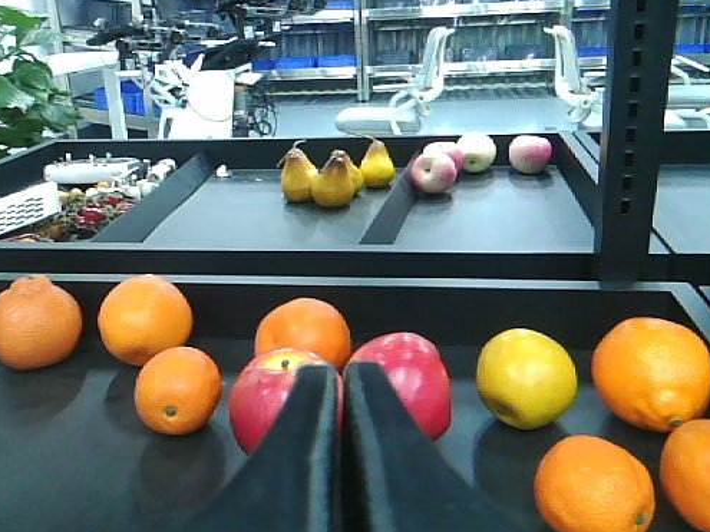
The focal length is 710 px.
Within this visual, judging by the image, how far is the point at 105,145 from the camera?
62.23 inches

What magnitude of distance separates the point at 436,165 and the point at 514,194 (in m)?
0.15

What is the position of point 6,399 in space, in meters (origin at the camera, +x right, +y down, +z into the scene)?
(-0.343, 0.131, 0.700)

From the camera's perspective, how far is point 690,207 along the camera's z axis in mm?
1165

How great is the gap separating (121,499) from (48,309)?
0.26 meters

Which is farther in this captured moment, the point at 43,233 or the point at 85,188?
the point at 85,188

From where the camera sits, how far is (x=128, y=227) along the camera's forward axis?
1.12m

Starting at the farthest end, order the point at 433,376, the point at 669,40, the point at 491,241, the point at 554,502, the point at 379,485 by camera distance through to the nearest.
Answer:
the point at 491,241
the point at 669,40
the point at 433,376
the point at 554,502
the point at 379,485

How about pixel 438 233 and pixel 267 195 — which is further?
pixel 267 195

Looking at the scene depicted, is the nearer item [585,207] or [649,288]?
[649,288]

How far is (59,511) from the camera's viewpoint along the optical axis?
1.783 ft

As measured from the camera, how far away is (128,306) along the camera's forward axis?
71.3cm

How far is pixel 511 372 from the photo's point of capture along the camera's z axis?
1.949 feet

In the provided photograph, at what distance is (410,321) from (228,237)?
18.27 inches

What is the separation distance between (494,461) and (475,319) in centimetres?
20.3

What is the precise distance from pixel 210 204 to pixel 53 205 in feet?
0.90

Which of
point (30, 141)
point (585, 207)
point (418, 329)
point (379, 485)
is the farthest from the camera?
point (30, 141)

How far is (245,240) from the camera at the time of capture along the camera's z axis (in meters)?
1.12

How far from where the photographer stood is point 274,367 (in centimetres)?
56.9

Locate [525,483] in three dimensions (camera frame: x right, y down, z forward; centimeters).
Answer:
(13.1, 16.7, 55.9)

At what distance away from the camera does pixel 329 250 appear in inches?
34.26

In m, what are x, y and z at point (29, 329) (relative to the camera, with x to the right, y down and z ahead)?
(-0.331, 0.064, 0.719)

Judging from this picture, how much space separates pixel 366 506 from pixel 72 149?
1.65 m
